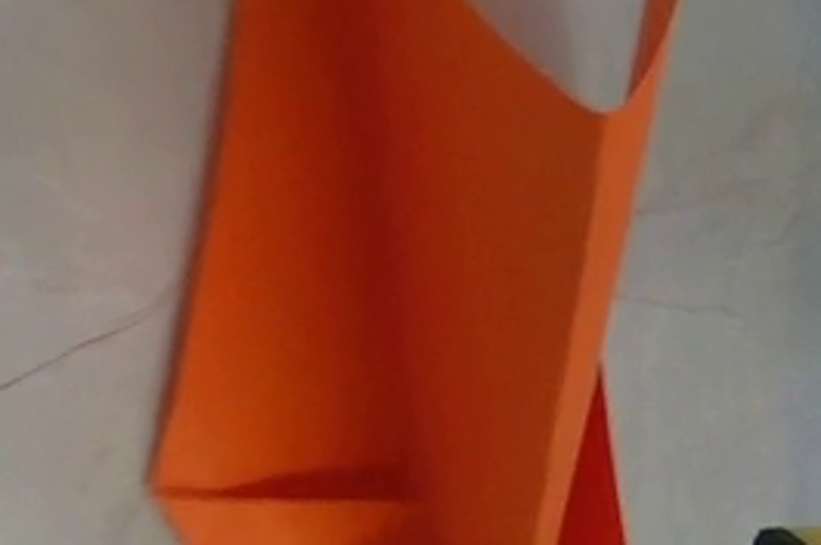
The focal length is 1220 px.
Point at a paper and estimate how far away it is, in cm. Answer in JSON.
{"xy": [416, 382], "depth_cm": 18.6}
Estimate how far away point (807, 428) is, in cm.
32.3
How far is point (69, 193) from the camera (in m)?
0.153
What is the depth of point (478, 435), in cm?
17.1
